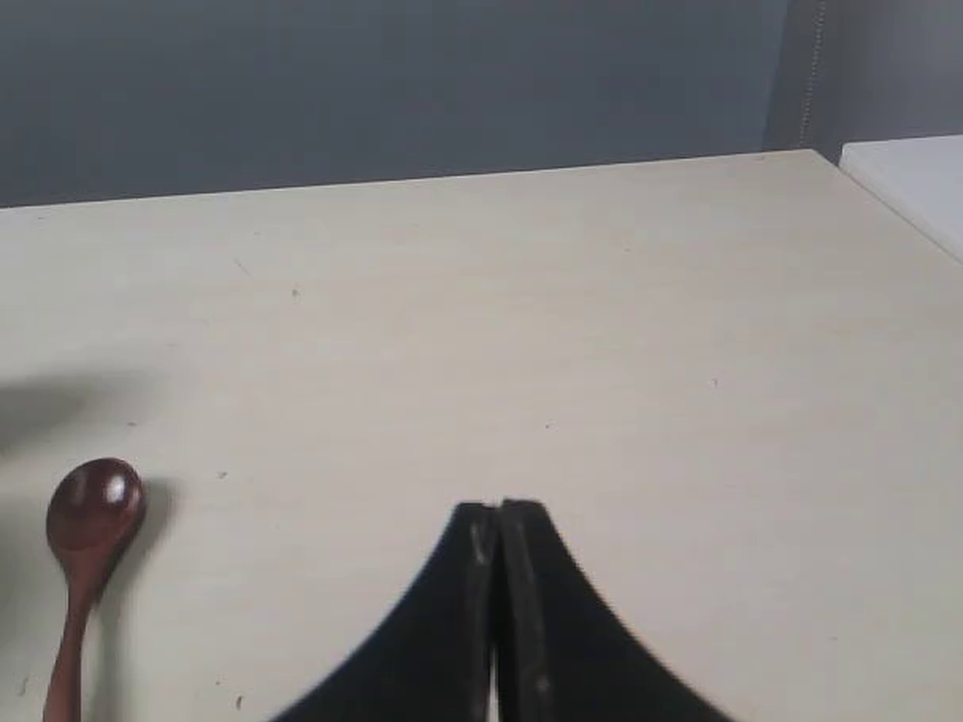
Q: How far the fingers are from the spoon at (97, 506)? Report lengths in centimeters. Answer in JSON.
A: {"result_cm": 29.0}
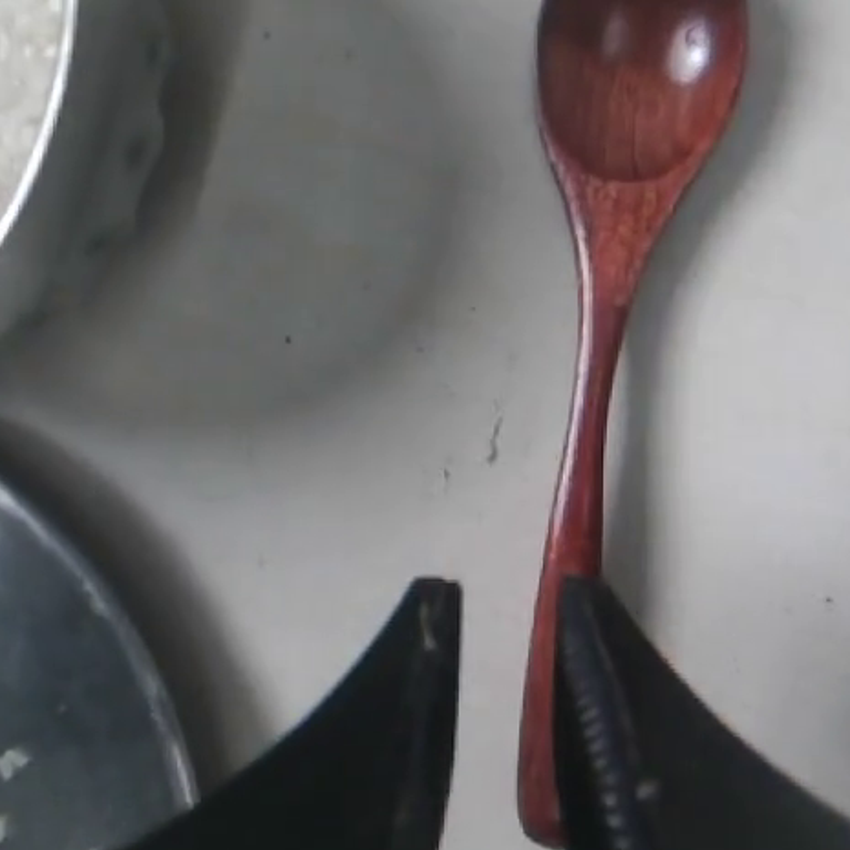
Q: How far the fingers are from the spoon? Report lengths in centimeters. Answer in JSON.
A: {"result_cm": 10.6}
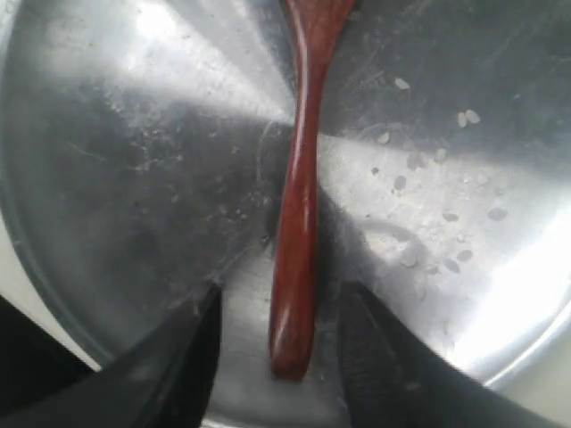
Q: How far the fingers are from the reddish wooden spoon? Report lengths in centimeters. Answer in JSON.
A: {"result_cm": 9.1}
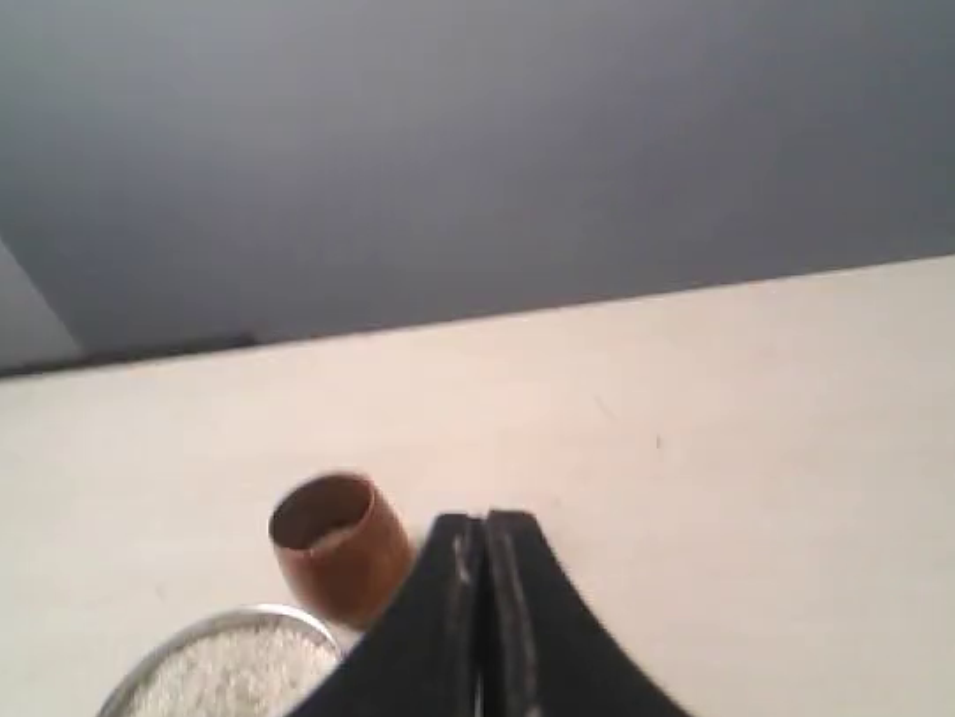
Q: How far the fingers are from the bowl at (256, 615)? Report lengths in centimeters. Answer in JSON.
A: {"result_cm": 39.6}
